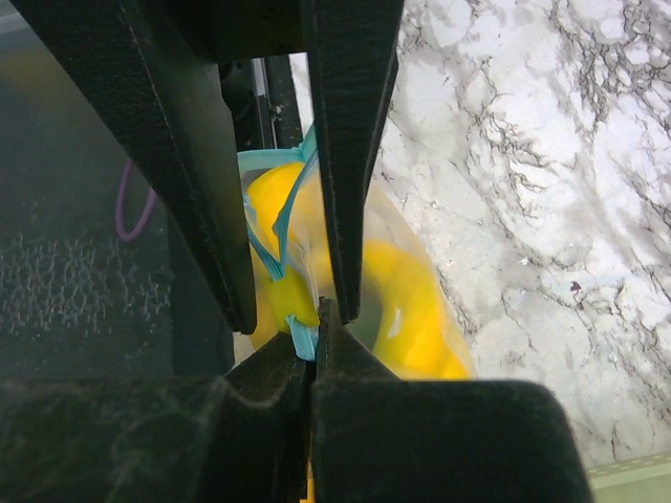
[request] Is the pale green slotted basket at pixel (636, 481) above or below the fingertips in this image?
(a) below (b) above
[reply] a
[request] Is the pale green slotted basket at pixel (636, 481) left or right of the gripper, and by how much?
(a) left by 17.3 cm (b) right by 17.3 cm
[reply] b
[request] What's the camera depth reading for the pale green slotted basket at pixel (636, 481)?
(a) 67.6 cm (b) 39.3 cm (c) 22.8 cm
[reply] c
